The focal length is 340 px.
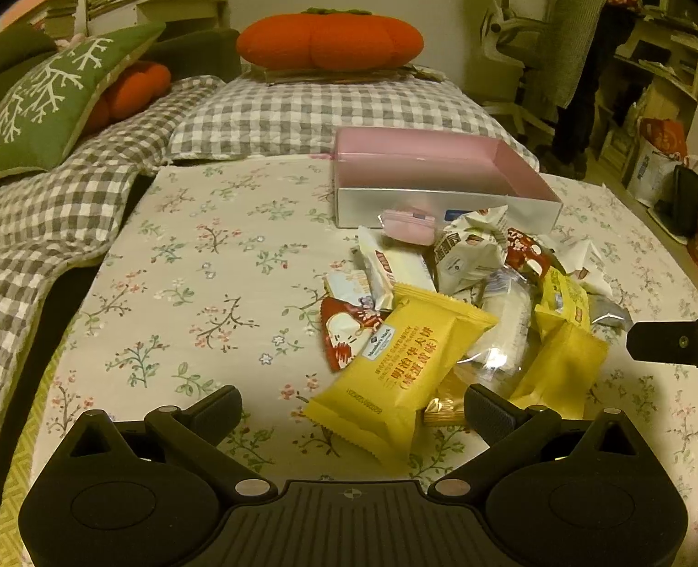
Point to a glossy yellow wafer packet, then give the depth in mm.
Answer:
[399, 369], 180 mm

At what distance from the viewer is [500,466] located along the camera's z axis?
63 mm

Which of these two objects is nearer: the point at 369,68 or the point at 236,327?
the point at 236,327

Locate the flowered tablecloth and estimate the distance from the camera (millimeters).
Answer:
(193,273), 290 millimeters

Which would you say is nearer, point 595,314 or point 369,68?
point 595,314

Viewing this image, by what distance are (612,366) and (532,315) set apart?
0.093m

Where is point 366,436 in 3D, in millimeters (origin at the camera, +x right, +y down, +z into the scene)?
(10, 85, 176)

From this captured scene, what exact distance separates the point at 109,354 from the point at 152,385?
5.5 cm

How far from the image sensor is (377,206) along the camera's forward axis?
12.87 inches

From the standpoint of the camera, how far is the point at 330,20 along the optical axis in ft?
1.544

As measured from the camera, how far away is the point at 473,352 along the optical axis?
0.215 metres

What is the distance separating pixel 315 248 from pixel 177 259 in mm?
137

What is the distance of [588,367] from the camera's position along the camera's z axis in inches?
7.14

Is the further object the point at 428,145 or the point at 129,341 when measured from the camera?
the point at 428,145

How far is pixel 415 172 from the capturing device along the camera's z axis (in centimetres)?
43.7

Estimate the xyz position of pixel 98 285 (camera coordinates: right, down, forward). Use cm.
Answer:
(-24.7, -0.2, 27.2)

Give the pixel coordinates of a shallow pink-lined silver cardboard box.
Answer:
(435, 191)

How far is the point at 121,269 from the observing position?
0.947 feet

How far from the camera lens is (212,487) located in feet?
0.194

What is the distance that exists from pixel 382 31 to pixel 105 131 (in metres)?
0.514
